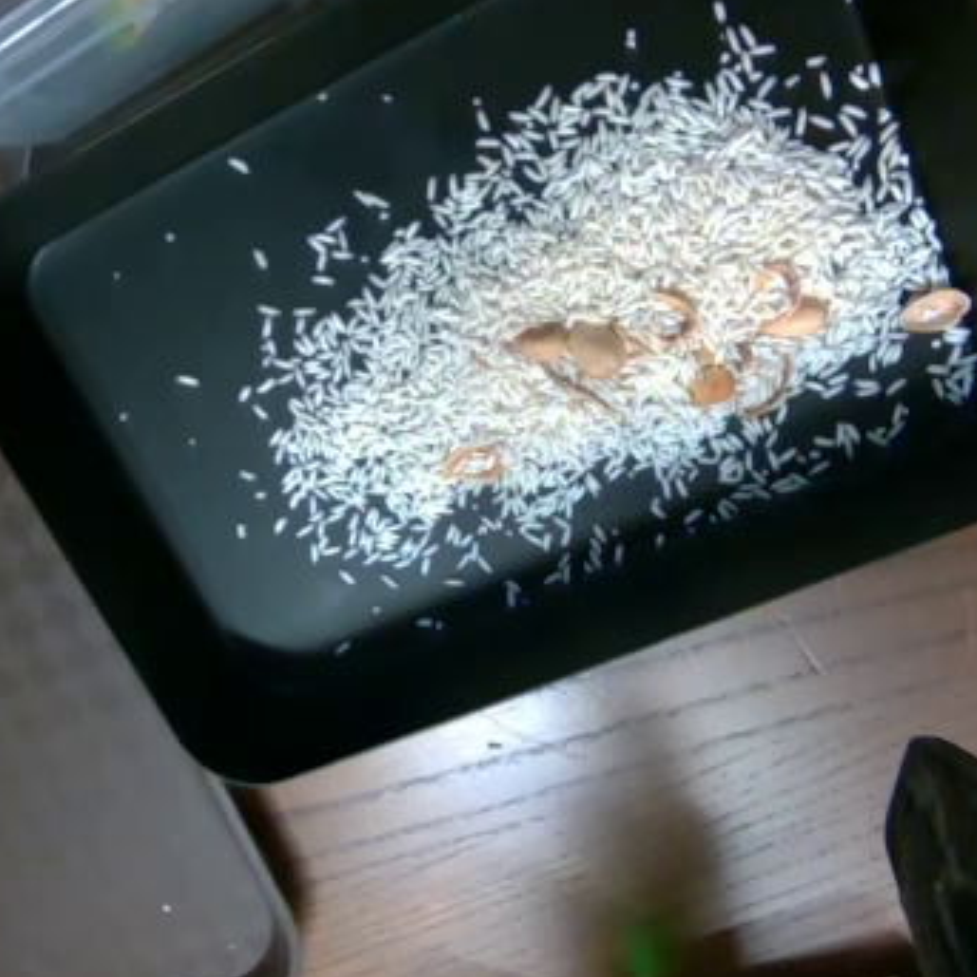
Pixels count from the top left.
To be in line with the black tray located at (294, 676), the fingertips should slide 0.045 m to the left.
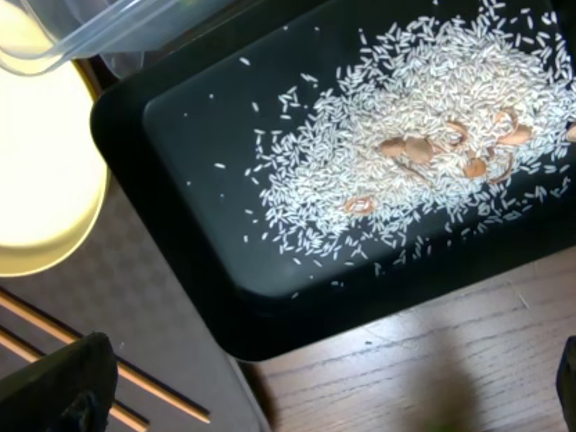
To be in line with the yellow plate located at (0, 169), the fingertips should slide 0.228 m to the left.
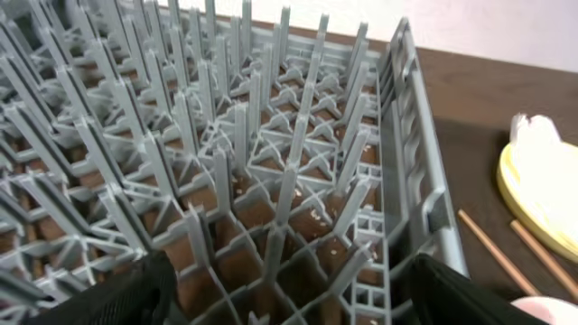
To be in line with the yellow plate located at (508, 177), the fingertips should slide 0.251 m to the right.
